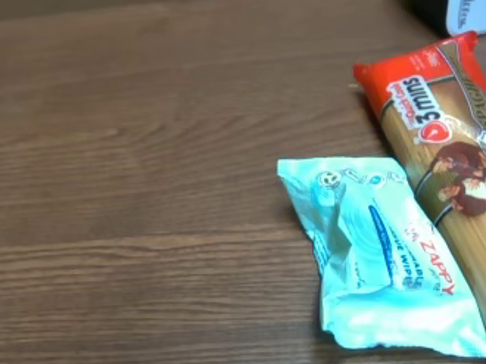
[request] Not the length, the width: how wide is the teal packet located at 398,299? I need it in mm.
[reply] 65 mm
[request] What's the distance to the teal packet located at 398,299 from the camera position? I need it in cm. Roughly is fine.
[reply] 24 cm
